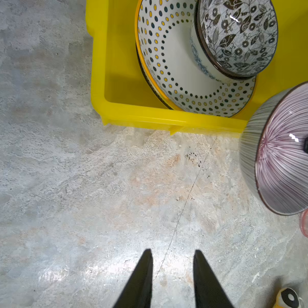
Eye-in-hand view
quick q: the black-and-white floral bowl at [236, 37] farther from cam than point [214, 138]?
nope

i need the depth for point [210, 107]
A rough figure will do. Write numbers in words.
twenty-seven centimetres

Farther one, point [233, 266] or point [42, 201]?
point [233, 266]

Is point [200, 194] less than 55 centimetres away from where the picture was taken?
yep

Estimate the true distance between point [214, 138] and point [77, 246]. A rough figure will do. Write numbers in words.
twenty-six centimetres

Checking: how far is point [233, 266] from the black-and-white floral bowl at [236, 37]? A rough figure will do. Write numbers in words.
thirty-six centimetres

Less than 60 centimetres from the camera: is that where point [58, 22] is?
yep

